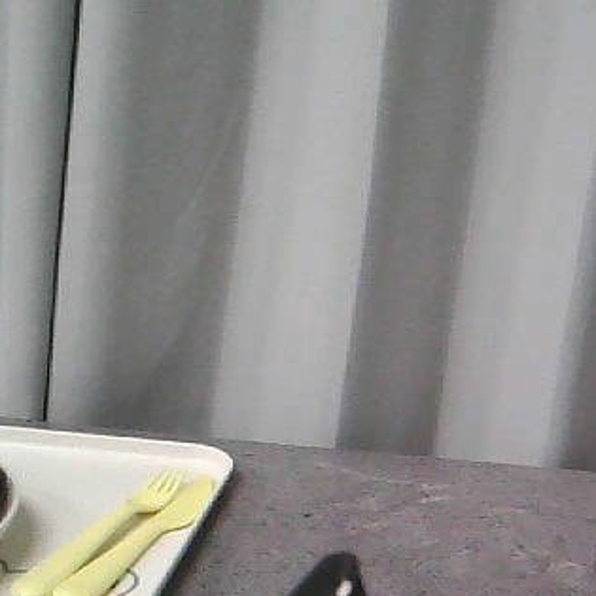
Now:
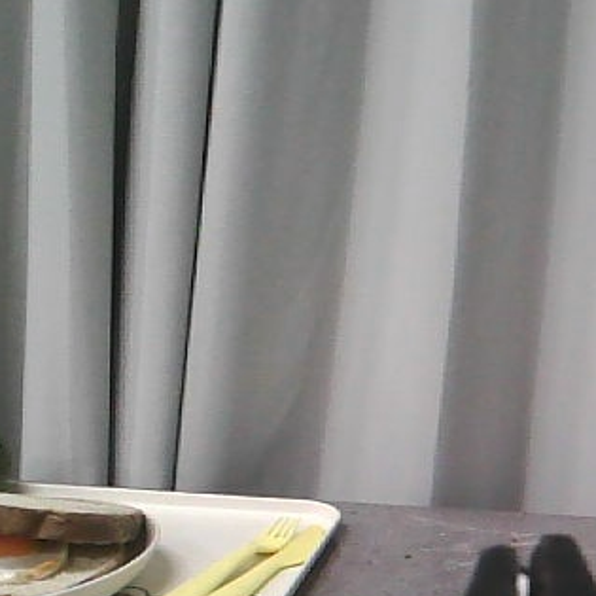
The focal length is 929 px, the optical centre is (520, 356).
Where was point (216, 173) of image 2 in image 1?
[88, 62]
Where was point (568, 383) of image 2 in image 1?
[489, 321]
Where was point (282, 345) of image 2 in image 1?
[171, 263]
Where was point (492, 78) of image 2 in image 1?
out of view
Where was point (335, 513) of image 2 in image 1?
[228, 461]
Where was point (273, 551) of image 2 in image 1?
[155, 510]
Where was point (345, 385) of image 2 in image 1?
[243, 310]
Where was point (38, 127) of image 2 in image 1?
out of view
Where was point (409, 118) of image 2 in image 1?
[320, 11]
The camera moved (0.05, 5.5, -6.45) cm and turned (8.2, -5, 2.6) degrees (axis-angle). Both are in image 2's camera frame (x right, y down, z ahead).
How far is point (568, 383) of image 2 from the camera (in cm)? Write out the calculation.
In image 1: (489, 321)
Lens distortion: small
Without the rotation = (489, 321) rotated by (-8.2, 5, -2.6) degrees = (572, 454)
Parallax in y = 454 - 383 = 71 px
Pixels from centre = 454 - 356 = 98 px
Depth = (focal length × move down - pixels from centre × move ahead) / parallax = (929 × 5.5 - 98 × (-6.45)) / 71 = (5109.5 - (-632.1)) / 71 = 5741.6 / 71 = 80.9 cm
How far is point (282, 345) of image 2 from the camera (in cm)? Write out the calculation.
In image 1: (171, 263)
Lens distortion: small
Without the rotation = (171, 263) rotated by (-8.2, 5, -2.6) degrees = (261, 411)
Parallax in y = 411 - 345 = 66 px
Pixels from centre = 411 - 356 = 55 px
Depth = (focal length × move down - pixels from centre × move ahead) / parallax = (929 × 5.5 - 55 × (-6.45)) / 66 = (5109.5 - (-354.75)) / 66 = 5464.25 / 66 = 82.8 cm
